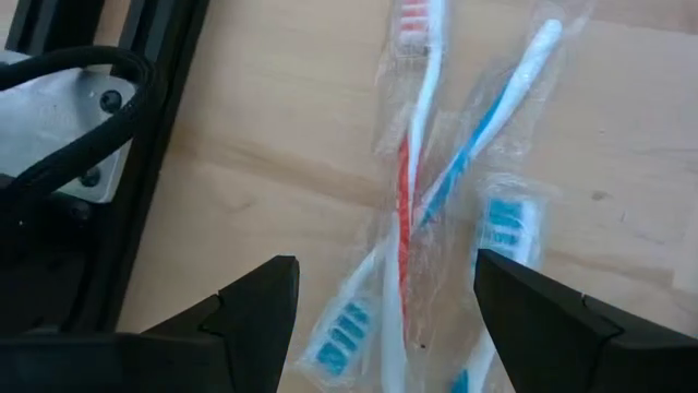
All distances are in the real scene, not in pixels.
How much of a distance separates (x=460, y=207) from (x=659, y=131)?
78 millimetres

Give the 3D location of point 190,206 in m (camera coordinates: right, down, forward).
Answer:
(-0.076, 0.003, 0.165)

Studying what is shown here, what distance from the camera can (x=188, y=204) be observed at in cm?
16.5

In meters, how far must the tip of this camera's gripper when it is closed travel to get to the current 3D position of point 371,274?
0.040

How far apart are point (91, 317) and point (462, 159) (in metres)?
0.158

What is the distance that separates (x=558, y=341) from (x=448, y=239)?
0.247ft

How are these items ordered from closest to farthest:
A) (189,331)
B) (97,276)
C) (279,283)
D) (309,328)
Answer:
(189,331) < (279,283) < (97,276) < (309,328)

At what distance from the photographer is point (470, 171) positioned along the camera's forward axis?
0.467 feet

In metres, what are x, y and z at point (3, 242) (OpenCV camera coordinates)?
(-0.101, 0.012, 0.102)

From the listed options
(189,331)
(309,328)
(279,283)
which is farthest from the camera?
(309,328)

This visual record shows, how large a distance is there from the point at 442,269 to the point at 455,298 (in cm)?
1.3

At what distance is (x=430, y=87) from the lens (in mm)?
147

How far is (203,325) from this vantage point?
0.202 ft

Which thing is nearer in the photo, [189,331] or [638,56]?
[189,331]

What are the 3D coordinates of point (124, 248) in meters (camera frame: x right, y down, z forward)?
(-0.089, 0.019, 0.137)

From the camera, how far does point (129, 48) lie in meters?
0.153

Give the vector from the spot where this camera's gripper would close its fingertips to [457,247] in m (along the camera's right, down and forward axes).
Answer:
(0.032, 0.000, 0.032)

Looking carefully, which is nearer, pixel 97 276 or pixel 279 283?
pixel 279 283

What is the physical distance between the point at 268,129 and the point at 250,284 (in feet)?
0.316

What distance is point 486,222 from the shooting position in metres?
0.140

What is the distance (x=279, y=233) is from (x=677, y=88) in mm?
165

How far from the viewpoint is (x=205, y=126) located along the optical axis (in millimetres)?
166

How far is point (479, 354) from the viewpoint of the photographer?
5.39 inches

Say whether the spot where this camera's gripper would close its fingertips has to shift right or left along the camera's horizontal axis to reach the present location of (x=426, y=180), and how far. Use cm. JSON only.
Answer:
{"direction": "right", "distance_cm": 2.1}

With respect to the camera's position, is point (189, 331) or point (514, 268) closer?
point (189, 331)

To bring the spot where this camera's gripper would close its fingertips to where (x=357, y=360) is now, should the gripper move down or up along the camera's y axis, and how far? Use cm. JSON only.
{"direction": "down", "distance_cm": 4.8}

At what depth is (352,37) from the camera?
0.508 ft
